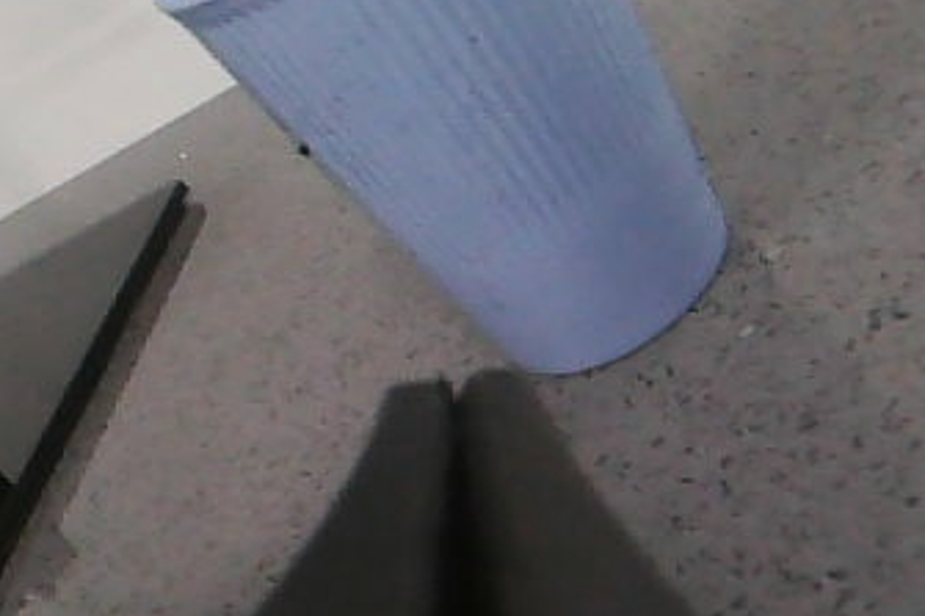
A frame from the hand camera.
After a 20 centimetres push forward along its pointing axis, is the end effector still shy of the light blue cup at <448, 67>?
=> No
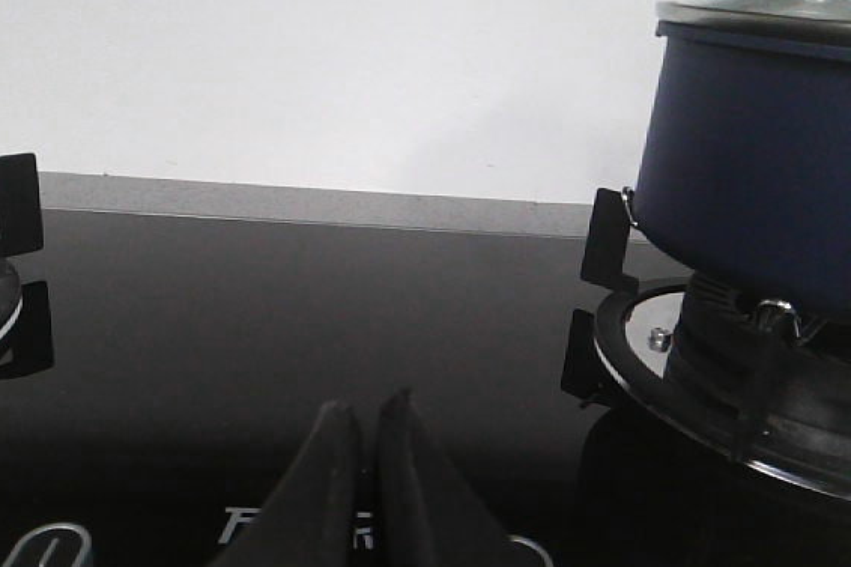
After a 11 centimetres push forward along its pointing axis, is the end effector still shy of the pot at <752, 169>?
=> Yes
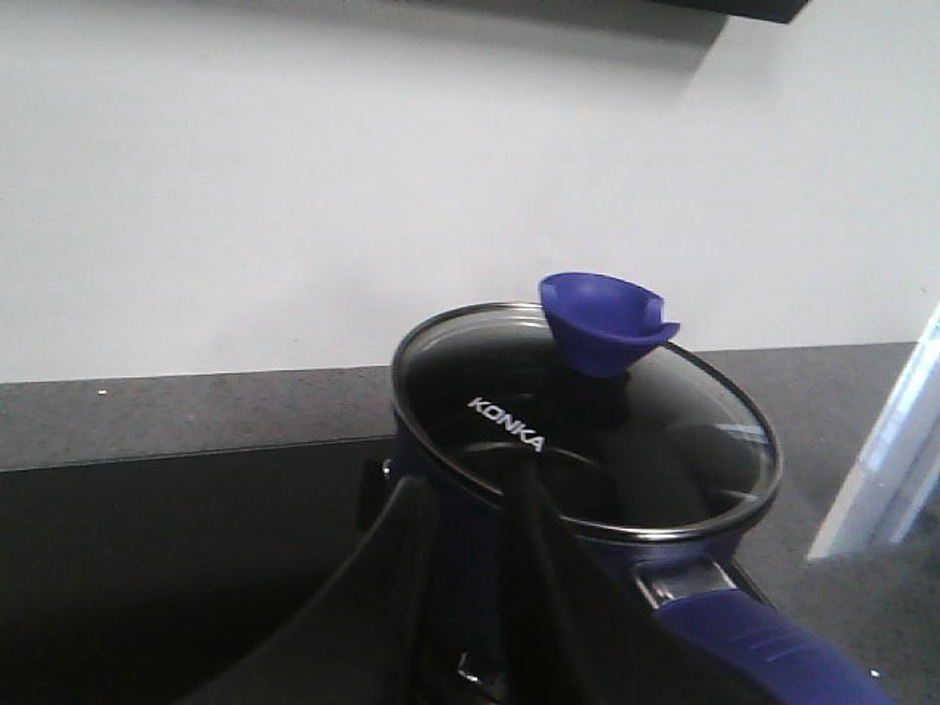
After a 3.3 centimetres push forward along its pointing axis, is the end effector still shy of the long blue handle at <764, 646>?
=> Yes
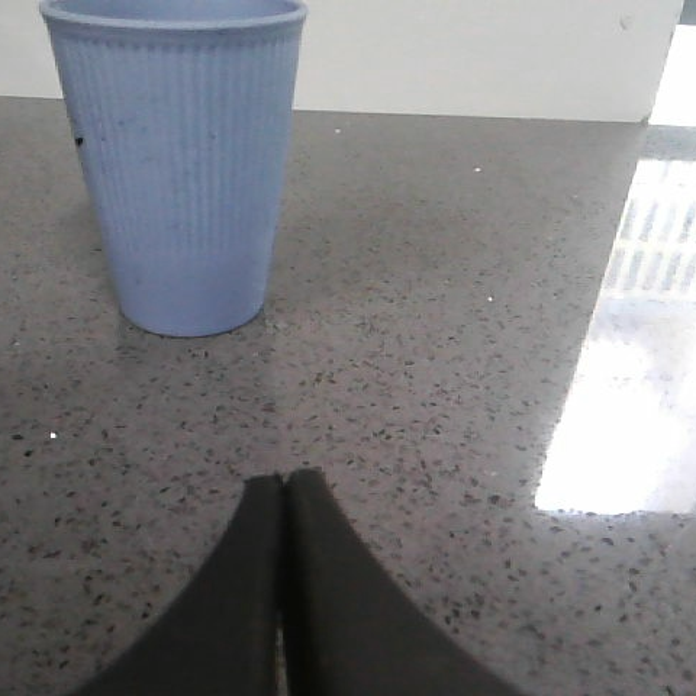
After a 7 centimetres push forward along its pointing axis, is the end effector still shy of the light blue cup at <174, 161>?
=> Yes
